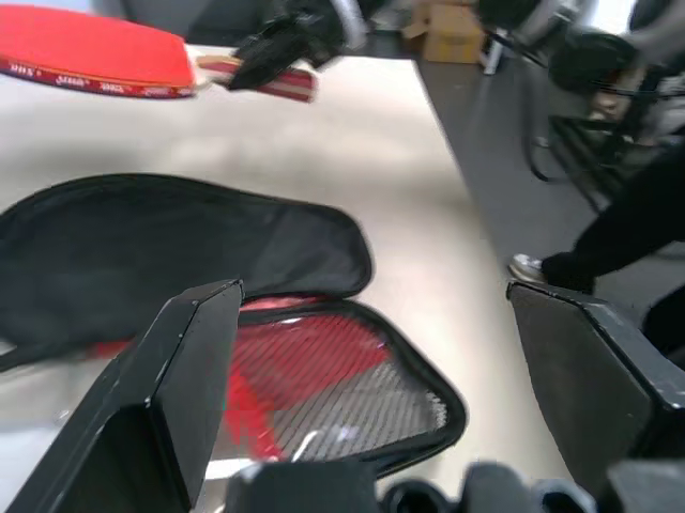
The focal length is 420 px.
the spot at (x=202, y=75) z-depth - 34.0 centimeters
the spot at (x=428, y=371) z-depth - 23.0 centimeters
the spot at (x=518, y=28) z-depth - 31.2 centimeters
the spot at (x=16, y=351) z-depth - 23.3 centimeters
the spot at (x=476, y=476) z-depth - 5.7 centimeters
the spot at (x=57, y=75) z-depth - 28.1 centimeters
